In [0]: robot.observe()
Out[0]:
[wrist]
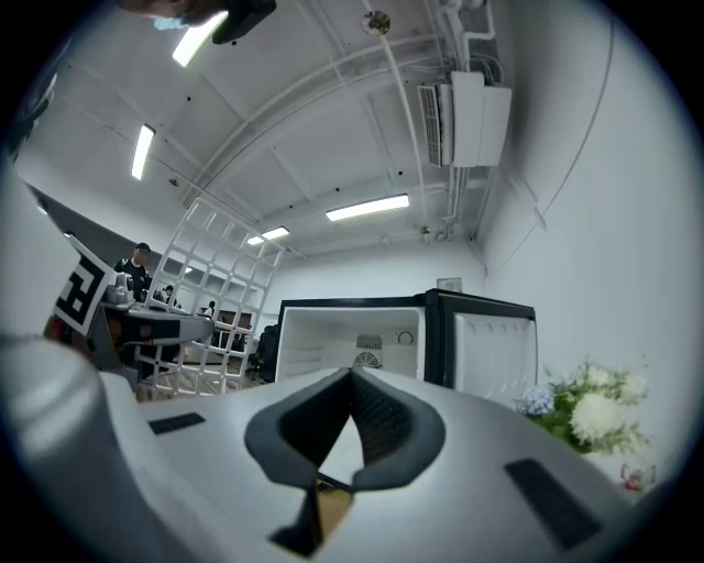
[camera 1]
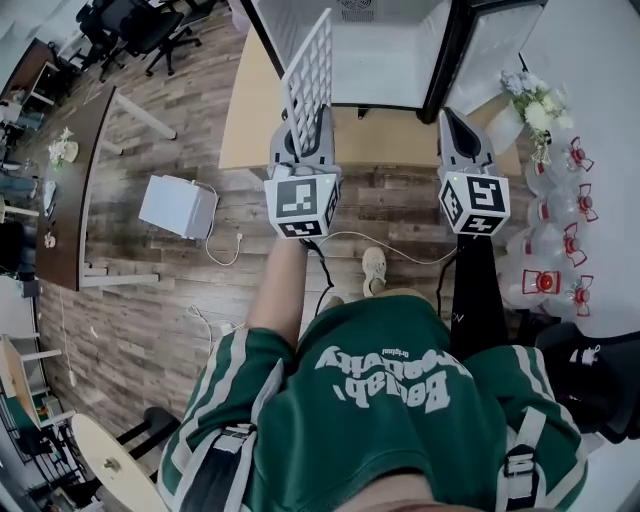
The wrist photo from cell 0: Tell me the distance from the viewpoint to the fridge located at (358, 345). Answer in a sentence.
The range from the camera to the fridge located at (358, 345) is 0.54 meters.
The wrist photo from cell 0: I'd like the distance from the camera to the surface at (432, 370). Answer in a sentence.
The z-distance from the camera to the surface at (432, 370) is 0.23 meters.
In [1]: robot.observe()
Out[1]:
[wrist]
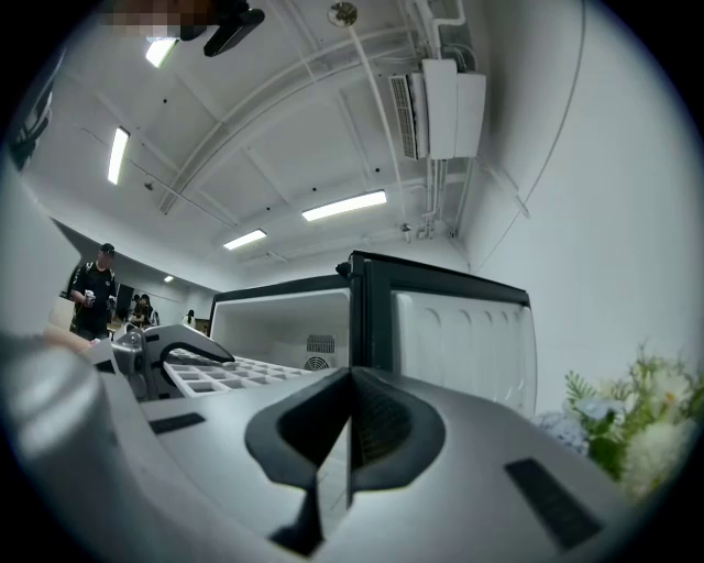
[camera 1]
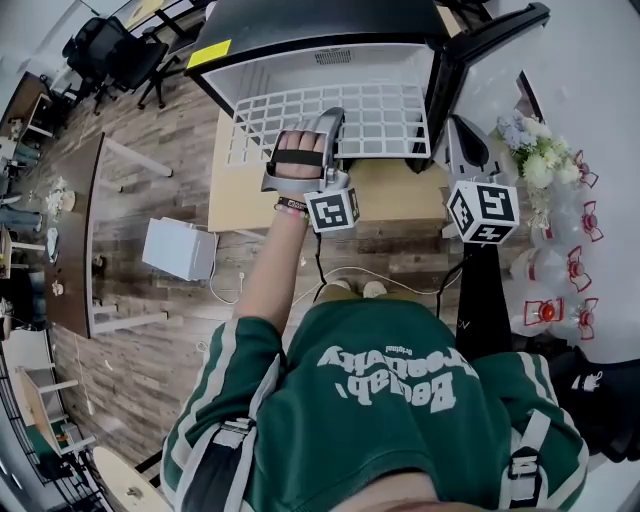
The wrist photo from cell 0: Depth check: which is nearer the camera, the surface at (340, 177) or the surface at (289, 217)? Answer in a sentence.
Checking the surface at (340, 177) against the surface at (289, 217), the one with less depth is the surface at (340, 177).
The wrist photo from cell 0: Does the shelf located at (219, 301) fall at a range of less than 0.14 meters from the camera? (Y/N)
N
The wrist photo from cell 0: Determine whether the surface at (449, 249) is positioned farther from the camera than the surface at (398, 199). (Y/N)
Y
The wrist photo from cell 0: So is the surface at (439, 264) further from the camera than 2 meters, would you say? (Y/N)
Y
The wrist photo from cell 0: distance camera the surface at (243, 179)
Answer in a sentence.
Looking through the camera, the surface at (243, 179) is about 2.39 meters away.
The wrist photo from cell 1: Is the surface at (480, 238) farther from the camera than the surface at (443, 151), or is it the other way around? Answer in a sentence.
Of the surface at (480, 238) and the surface at (443, 151), the one farther from the camera is the surface at (480, 238).
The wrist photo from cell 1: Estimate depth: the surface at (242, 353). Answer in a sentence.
The distance from the camera to the surface at (242, 353) is 0.38 meters.
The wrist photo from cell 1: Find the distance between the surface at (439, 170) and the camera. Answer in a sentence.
The surface at (439, 170) has a depth from the camera of 1.83 meters.
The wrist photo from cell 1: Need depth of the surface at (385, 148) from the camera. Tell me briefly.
The surface at (385, 148) sits 1.88 meters from the camera.
